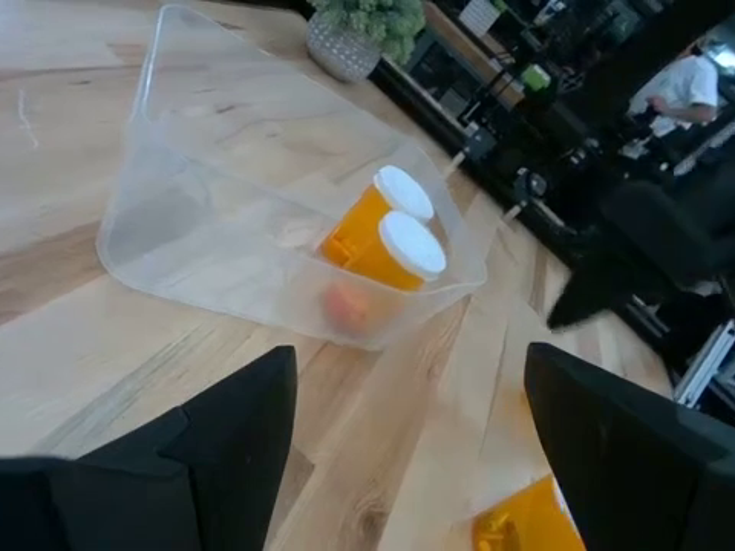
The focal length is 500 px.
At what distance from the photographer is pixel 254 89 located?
448 mm

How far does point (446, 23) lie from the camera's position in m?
2.016

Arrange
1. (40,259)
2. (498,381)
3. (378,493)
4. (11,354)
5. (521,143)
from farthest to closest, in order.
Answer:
(521,143) → (498,381) → (378,493) → (40,259) → (11,354)

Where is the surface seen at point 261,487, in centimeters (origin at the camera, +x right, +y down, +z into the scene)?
(-1.8, 3.5, 8.2)

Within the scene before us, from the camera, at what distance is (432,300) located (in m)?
0.263

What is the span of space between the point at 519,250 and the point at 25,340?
55.2 cm

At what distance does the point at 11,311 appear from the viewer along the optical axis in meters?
0.188

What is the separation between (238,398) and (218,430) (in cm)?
1.1

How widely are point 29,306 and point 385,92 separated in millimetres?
601

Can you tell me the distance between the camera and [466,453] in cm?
30.3

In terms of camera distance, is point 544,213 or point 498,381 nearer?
point 498,381

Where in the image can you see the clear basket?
[184, 199]

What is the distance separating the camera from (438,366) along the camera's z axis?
13.61 inches

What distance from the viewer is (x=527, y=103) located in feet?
2.245

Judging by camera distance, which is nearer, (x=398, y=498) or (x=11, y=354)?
(x=11, y=354)

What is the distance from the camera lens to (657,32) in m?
0.551

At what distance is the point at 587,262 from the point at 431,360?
12.1cm

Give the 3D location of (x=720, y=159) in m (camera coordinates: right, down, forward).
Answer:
(0.215, -0.071, 0.298)
